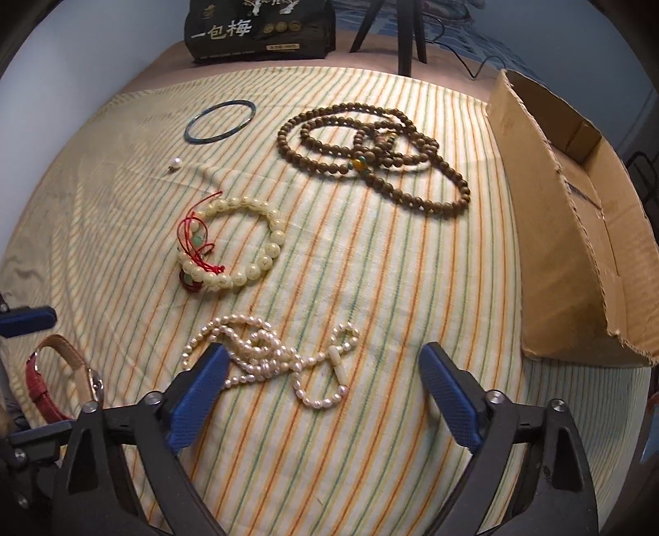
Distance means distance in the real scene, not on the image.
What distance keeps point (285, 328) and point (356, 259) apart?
0.05 m

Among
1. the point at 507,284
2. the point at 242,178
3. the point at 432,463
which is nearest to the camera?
the point at 432,463

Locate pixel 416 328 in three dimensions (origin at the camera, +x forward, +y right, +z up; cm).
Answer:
(11.5, 4.5, -2.6)

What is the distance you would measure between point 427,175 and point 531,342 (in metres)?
0.12

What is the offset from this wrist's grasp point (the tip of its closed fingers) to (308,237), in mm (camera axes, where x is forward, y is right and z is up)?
(6, -10, 57)

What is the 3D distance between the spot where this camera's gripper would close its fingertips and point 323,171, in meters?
0.10

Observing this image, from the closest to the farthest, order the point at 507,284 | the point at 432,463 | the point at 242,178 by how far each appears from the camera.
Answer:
the point at 432,463 → the point at 507,284 → the point at 242,178

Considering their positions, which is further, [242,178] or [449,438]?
[242,178]

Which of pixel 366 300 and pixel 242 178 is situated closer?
pixel 366 300

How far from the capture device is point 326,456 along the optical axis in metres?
0.09

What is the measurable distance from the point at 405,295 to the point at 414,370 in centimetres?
3.7

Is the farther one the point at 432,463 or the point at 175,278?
the point at 175,278

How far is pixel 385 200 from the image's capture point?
143 mm

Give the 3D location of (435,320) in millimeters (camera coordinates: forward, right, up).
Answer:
(117, 55, -23)

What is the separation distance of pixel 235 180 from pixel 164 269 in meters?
0.07

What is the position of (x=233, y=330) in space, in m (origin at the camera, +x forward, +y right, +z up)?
(0.117, -0.045, -0.027)

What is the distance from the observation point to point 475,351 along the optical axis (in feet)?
0.36

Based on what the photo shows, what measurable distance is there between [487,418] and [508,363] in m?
0.07

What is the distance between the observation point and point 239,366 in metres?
0.11

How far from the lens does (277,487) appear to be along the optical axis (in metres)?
0.09

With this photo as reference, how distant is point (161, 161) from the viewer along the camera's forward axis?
0.559ft

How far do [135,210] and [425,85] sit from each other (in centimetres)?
31.2

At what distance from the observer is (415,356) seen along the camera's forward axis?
11.1 centimetres

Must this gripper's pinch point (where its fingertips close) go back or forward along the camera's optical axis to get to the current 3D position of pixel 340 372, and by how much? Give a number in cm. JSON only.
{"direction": "back", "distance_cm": 2.2}

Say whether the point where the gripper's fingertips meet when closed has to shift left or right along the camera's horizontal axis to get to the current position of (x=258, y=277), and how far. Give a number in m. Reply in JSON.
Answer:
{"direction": "left", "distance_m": 0.035}

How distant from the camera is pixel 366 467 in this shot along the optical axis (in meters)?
0.09

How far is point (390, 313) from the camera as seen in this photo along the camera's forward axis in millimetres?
119
